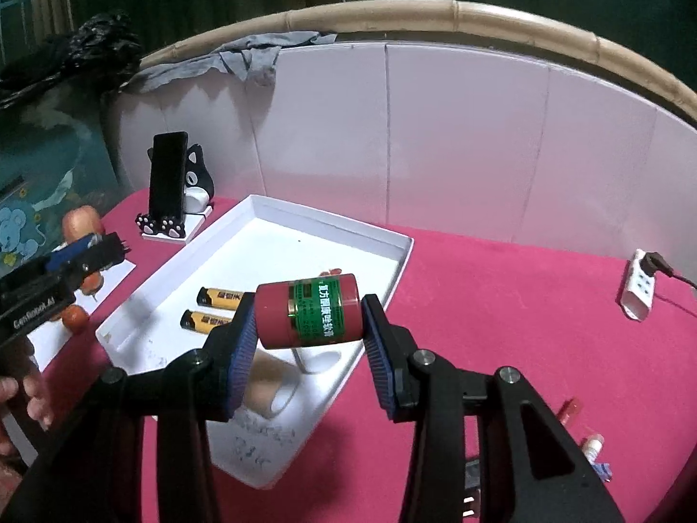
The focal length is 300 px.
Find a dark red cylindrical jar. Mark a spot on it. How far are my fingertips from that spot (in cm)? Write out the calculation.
Where the fingertips would meet: at (312, 304), depth: about 12.9 cm
Dark red cylindrical jar: at (311, 311), depth: about 10.1 cm
Forward = object depth - fingertip depth = 10.1 - 12.9 = -2.8 cm
Right of the fingertips: about -0.1 cm
Down from the fingertips: about -0.5 cm
Total distance = sqrt(forward^2 + right^2 + down^2) = sqrt((-2.8)^2 + (-0.1)^2 + (-0.5)^2) = 2.8 cm
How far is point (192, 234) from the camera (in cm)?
43.5
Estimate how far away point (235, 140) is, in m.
0.436
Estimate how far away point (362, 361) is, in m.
0.255
